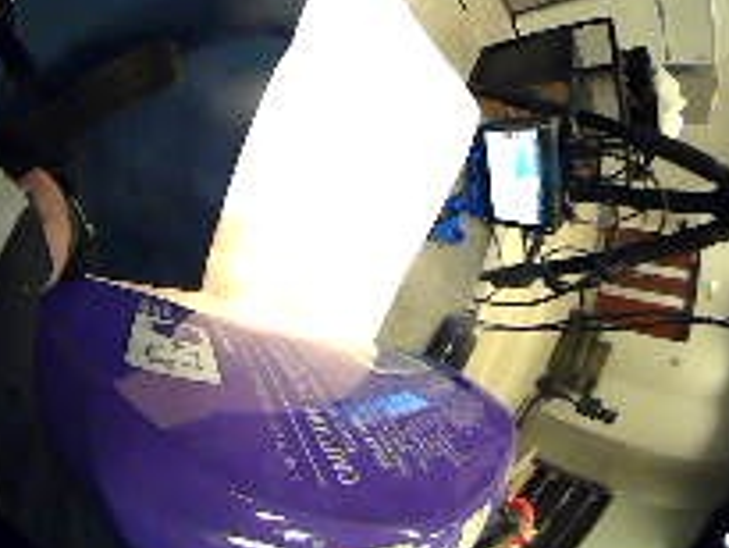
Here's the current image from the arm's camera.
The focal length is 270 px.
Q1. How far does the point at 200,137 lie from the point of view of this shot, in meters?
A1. 0.129 meters.

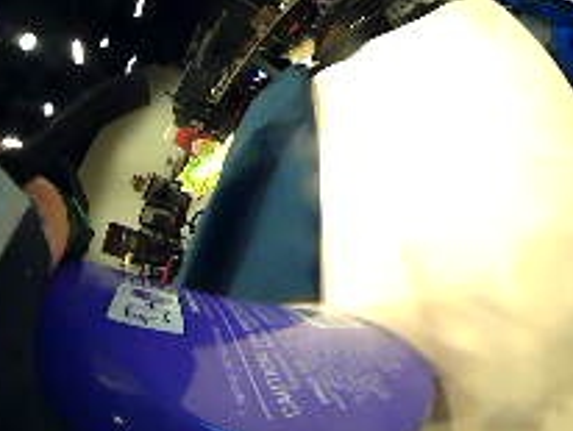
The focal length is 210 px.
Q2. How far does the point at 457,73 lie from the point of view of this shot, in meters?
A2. 0.096 meters.

